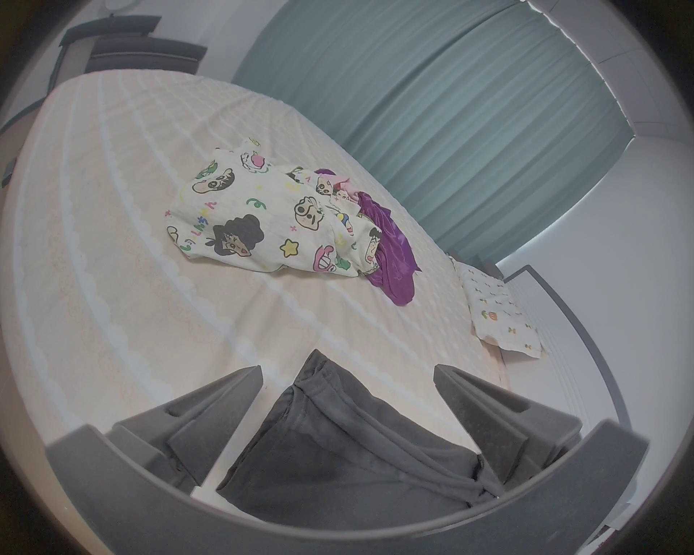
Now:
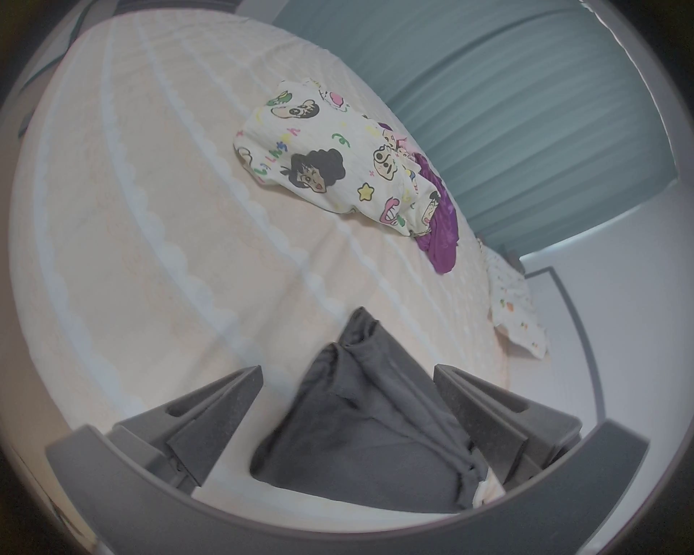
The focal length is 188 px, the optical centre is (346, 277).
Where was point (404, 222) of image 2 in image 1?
[349, 264]
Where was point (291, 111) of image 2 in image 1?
[209, 184]
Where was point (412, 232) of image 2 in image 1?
[360, 272]
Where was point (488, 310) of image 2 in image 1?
[471, 325]
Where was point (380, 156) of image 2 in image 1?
[301, 209]
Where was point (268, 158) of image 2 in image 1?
[194, 232]
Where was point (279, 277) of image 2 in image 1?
[207, 346]
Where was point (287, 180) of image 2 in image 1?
[211, 251]
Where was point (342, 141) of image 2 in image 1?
[257, 205]
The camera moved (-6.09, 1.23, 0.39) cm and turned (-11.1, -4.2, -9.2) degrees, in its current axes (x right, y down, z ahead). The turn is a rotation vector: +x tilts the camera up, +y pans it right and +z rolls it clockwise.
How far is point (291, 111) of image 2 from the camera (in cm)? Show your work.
Match in image 1: (209, 184)
Lens distortion: too large to triangulate
Depth ≈ 14.3 cm
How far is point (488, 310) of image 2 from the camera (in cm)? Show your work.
Match in image 1: (471, 325)
Lens distortion: too large to triangulate
Depth ≈ 66.5 cm
